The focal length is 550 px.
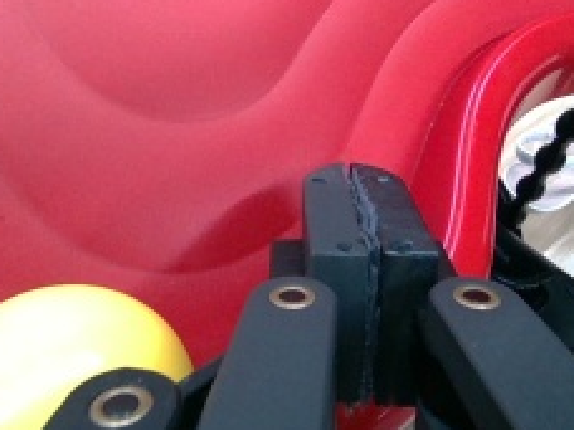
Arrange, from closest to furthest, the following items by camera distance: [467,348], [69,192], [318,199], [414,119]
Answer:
[467,348] < [318,199] < [69,192] < [414,119]

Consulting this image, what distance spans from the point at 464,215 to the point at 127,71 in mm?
88

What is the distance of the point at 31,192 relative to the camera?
12.7cm

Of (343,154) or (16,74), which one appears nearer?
(16,74)

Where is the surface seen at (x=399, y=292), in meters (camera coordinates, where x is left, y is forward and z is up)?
(-0.017, 0.084, -0.012)

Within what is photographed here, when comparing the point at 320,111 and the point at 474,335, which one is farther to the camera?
the point at 320,111

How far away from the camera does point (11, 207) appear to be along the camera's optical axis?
12.4 centimetres

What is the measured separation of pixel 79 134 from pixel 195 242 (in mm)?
39

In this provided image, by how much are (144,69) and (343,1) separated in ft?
0.199

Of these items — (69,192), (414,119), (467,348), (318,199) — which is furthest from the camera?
(414,119)

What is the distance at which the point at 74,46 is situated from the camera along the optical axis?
0.132 metres

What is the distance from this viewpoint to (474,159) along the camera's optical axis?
0.125 metres

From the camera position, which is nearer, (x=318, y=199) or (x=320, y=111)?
(x=318, y=199)

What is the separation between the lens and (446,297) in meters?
0.075

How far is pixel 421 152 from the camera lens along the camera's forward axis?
0.493 ft

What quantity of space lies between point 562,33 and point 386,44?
0.048m

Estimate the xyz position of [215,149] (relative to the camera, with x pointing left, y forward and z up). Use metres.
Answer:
(0.019, 0.143, 0.017)

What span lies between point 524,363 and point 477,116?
82 millimetres

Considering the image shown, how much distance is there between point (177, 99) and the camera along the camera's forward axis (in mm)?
140

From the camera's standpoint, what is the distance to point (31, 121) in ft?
0.413

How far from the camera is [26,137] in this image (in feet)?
0.411

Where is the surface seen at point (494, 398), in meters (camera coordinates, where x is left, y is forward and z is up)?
(-0.022, 0.057, -0.019)

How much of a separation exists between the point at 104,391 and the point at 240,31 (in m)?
0.108
